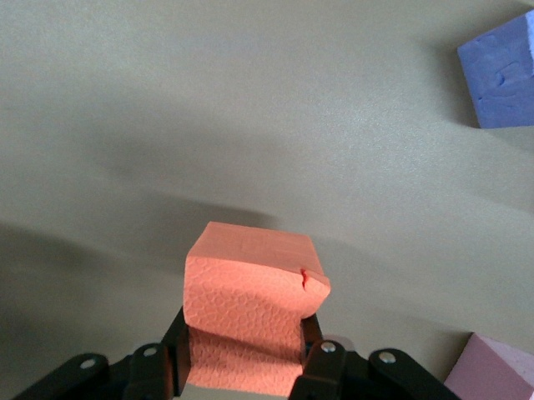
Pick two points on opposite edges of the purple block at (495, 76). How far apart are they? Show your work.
Physical span ≈ 6.2 cm
Edge pixels: (495, 27), (495, 127)
Span in the image = 127 − 27 = 100 px
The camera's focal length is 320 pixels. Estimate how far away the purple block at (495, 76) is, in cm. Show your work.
Distance from the camera = focal length × physical span ÷ span in the image = 320 × 6.2 ÷ 100 = 19.8 cm
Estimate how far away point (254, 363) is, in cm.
13.5
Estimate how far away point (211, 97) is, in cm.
22.7
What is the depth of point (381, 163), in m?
0.23
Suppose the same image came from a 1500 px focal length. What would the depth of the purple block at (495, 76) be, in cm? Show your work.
Distance from the camera = focal length × physical span ÷ span in the image = 1500 × 6.2 ÷ 100 = 93.0 cm
